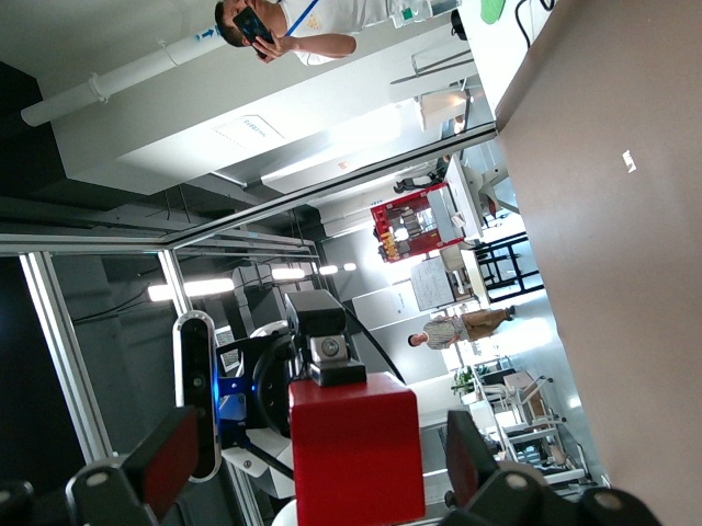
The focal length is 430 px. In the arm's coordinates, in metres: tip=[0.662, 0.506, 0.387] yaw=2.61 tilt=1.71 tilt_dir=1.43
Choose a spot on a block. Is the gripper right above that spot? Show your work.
Block: at (357, 449)
Spot straight below the gripper: right of the picture
Error right in the picture ≈ 0.034 m (measured parallel to the ground, though from here the point appears left of the landing spot)
Error up in the picture ≈ -0.008 m
Picture right, in the arm's axes = (cos(yaw), sin(yaw)) = (cos(2.61), sin(2.61)) = (-0.862, 0.507)
Picture up, in the arm's axes = (-sin(yaw), cos(yaw)) = (-0.507, -0.862)
Move = error right · picture right + error up · picture up = 0.034 · (-0.862, 0.507) + (-0.008) · (-0.507, -0.862) = (-0.025, 0.024) m
New position = tip + move = (0.662, 0.506) + (-0.025, 0.024) = (0.637, 0.530) m
Distance to move = √((-0.025)² + 0.024²) = 0.035 m
Lined up (within 0.02 m)? 0.035 ≥ 0.02, so no
